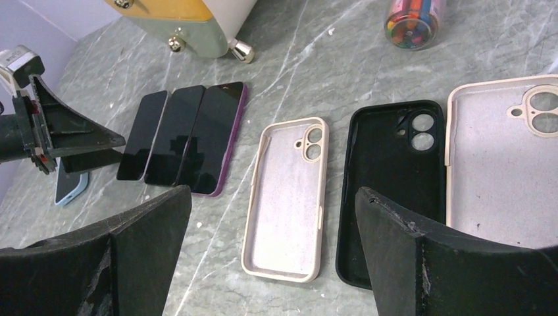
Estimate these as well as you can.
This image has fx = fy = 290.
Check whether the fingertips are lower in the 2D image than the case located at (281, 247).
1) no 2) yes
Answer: 1
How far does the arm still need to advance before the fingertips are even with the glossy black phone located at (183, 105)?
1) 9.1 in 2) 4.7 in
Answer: 1
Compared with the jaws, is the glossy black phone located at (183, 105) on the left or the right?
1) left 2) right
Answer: 1
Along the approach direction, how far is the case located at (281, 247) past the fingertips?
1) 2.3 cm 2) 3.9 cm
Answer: 1
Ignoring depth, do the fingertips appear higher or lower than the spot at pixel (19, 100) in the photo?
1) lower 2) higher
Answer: 1
